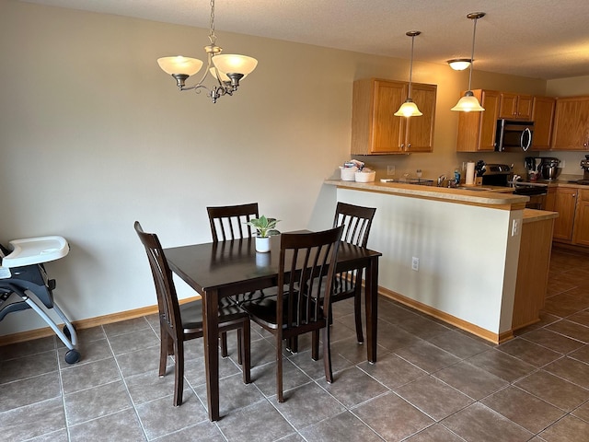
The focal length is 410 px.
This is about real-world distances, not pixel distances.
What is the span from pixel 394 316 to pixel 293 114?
2.15 m

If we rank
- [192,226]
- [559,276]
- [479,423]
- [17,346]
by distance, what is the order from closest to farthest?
1. [479,423]
2. [17,346]
3. [192,226]
4. [559,276]

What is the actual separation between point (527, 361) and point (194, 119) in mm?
3173

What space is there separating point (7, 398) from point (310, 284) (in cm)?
189

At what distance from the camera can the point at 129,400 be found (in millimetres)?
2354

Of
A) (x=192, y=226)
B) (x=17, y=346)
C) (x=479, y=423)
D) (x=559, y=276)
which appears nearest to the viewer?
(x=479, y=423)

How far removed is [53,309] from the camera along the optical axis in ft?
9.95

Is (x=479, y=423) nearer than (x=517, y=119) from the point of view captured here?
Yes

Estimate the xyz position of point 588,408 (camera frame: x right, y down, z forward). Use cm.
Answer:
(166, 106, 230)

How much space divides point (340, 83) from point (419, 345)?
2.75 meters

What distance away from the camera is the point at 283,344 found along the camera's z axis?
3.00m

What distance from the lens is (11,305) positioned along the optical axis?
2670 millimetres

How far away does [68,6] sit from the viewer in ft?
9.57

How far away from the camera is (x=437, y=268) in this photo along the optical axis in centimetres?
350

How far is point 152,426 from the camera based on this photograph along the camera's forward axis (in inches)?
83.5

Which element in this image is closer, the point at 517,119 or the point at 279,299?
the point at 279,299

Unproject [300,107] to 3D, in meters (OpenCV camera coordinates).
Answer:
(0.06, -1.14, 4.09)

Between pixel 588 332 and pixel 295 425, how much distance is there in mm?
2579

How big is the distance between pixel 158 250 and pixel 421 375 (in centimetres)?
182

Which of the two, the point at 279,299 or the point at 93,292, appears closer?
the point at 279,299

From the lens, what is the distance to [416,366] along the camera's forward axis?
2.73m

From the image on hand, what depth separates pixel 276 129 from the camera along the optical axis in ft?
13.1

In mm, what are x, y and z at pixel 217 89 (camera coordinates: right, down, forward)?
(-486, -829, 2574)
